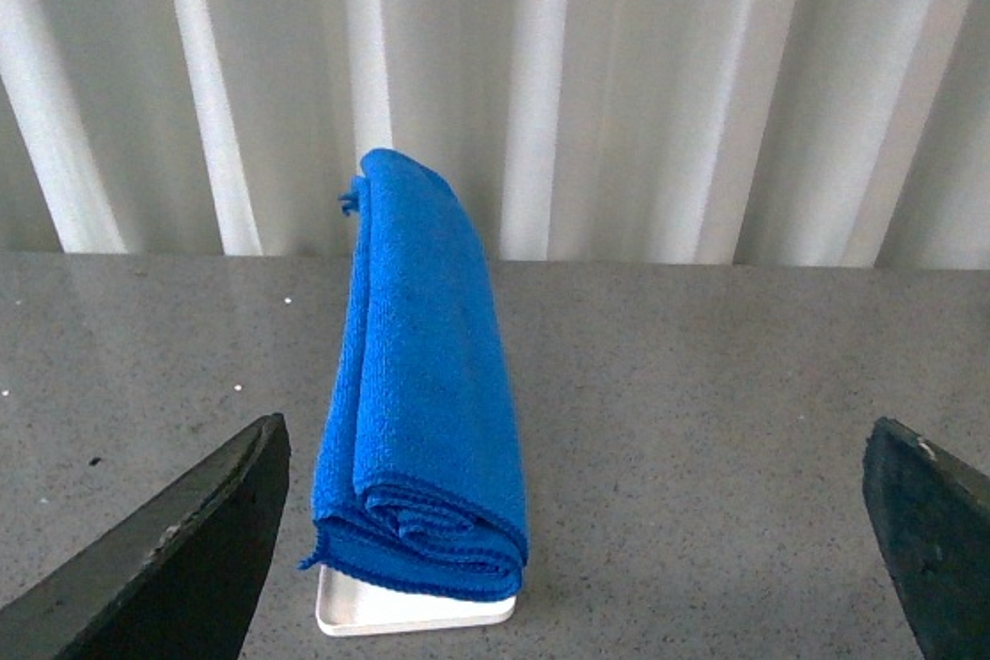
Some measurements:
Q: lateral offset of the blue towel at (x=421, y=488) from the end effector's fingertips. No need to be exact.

Left: 0.04 m.

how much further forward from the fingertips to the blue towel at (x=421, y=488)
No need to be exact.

0.11 m.

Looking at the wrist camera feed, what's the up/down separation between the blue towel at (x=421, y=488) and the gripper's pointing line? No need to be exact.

Down: 0.12 m.

